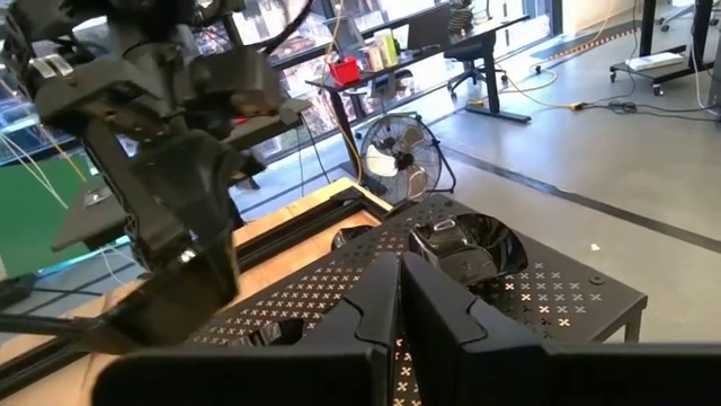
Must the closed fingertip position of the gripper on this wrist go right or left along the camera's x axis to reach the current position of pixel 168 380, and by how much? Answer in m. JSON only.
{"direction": "left", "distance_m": 0.030}

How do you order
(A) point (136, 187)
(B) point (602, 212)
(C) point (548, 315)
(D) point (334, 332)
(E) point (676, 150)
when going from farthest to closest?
1. (E) point (676, 150)
2. (B) point (602, 212)
3. (C) point (548, 315)
4. (A) point (136, 187)
5. (D) point (334, 332)

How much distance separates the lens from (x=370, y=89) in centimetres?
319.8

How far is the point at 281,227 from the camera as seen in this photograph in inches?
30.38

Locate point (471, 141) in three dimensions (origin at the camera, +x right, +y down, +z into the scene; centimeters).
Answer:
(85.7, -51.6, 303.7)

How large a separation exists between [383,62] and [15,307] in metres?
3.141

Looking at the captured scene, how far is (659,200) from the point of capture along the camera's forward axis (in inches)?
72.61

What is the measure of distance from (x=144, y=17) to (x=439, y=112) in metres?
3.709

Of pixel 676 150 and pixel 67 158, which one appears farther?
pixel 67 158

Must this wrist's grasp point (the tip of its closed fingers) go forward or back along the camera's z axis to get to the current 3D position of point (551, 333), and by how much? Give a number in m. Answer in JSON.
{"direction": "forward", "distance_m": 0.133}

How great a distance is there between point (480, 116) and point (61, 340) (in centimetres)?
338.0

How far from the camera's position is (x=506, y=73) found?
3869 millimetres

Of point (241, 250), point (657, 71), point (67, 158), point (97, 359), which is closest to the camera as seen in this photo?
point (97, 359)

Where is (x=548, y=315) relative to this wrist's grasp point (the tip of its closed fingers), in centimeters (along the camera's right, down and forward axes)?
(11.5, 5.9, 14.5)

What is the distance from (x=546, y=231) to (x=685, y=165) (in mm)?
934

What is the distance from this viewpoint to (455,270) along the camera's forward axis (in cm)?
31.3

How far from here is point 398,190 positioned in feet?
7.427

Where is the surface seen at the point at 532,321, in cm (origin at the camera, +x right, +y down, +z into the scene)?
(11.4, 8.2, 25.3)

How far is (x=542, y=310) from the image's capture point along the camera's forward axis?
259mm

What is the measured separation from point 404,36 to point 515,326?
115.61 inches

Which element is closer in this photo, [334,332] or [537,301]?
[334,332]

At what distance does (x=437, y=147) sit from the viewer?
231.9 centimetres

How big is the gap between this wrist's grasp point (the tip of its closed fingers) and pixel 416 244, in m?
0.230

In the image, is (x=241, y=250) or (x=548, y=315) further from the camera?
(x=241, y=250)

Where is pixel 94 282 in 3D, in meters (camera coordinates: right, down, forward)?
(-1.982, 0.569, 2.611)

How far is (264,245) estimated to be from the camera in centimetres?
73.2

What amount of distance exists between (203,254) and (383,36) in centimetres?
244.3
